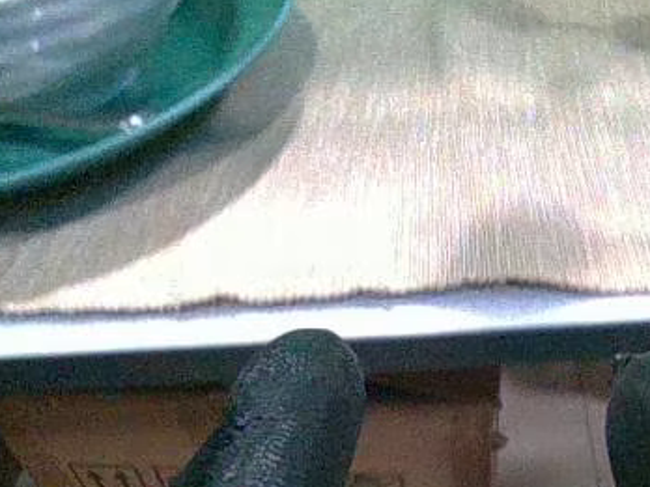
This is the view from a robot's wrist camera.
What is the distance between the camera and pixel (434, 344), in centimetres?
About 22.2 centimetres.
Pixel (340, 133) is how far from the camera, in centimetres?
About 30.7 centimetres.
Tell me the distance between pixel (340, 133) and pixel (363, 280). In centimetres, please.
About 8.6 centimetres.
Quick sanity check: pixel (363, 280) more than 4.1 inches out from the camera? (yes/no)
Yes.
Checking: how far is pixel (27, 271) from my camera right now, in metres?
About 0.271 metres.
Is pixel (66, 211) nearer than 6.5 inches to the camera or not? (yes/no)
No.
